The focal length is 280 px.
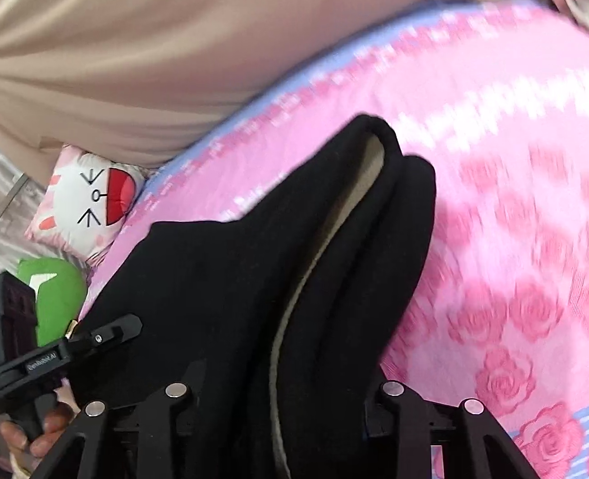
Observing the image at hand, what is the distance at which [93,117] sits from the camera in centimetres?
57.1

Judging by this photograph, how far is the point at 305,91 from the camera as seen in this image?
42.8cm

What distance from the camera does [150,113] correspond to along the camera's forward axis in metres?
0.593

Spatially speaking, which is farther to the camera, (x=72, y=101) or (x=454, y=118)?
(x=72, y=101)

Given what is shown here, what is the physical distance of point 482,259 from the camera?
0.416ft

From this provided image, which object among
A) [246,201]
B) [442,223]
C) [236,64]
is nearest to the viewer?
[442,223]

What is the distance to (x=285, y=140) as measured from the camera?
34.0 centimetres

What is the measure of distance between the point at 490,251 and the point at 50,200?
1.022 metres

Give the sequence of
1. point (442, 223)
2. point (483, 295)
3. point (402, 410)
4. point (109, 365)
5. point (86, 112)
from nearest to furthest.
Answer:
1. point (402, 410)
2. point (483, 295)
3. point (442, 223)
4. point (109, 365)
5. point (86, 112)

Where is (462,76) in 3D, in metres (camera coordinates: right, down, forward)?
(0.168, -0.169, 0.209)

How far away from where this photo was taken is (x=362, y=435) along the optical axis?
62 mm

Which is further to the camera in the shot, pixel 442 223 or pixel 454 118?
pixel 454 118

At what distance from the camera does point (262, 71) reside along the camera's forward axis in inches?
19.90

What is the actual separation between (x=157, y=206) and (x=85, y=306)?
369 millimetres

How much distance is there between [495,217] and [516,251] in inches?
1.03

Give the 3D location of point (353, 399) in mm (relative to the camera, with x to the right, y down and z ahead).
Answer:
(18, 47, 72)

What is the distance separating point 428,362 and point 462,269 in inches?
2.08

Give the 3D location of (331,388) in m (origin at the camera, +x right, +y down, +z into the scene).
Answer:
(0.011, 0.044, 0.075)

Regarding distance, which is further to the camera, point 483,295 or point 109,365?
point 109,365

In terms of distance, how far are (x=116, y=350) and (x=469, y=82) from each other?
404 mm

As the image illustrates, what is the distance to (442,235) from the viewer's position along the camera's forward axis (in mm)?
149

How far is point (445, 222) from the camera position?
153 millimetres

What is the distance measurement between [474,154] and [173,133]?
709 millimetres
